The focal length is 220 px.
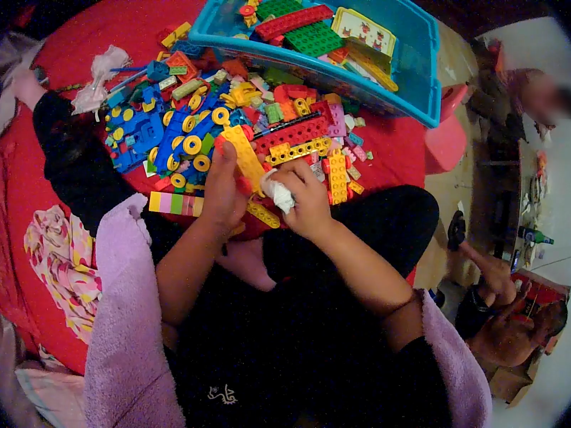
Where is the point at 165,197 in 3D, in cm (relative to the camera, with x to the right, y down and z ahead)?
(-19.0, -2.8, 31.3)

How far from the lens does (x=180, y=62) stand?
0.947 ft

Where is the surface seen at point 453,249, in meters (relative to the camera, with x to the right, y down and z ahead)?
(1.193, 0.236, 1.220)

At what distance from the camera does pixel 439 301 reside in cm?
129.6

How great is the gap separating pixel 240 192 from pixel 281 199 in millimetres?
59

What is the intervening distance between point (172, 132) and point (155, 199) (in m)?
0.109

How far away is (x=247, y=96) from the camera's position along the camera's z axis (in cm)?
33.1

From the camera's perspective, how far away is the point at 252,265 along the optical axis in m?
0.391

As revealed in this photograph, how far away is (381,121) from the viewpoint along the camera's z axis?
1.348 ft

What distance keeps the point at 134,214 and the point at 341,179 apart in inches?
14.43

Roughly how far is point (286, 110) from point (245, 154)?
12.7 cm

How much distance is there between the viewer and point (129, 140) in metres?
0.292

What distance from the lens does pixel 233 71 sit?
1.033ft

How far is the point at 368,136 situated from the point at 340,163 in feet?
0.341

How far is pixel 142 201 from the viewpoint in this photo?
311 mm

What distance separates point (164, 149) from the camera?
0.304m

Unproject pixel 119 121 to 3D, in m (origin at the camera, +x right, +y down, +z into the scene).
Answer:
(-0.309, -0.177, 0.296)
